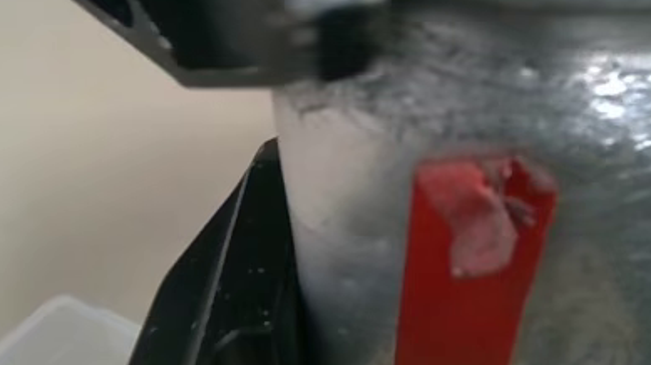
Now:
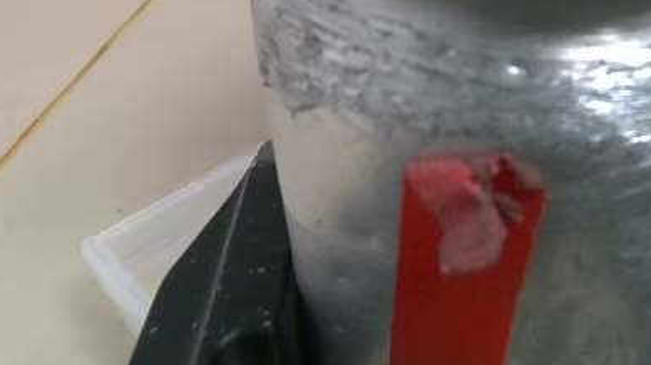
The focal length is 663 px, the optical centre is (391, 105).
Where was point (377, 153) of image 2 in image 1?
moved
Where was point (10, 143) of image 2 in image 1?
out of view
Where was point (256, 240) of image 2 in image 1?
on the gripper
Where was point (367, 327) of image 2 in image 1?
on the gripper
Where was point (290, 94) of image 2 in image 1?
moved
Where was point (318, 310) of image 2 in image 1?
on the gripper
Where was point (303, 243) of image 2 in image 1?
on the gripper
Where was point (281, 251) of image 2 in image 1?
on the gripper
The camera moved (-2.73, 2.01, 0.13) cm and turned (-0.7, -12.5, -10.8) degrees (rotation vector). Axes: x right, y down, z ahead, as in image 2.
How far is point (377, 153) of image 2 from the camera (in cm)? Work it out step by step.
In image 1: it moved, so can't triangulate
Depth: about 5.4 cm
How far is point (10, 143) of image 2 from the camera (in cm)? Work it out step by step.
In image 1: out of view, so can't triangulate
Depth: about 32.8 cm
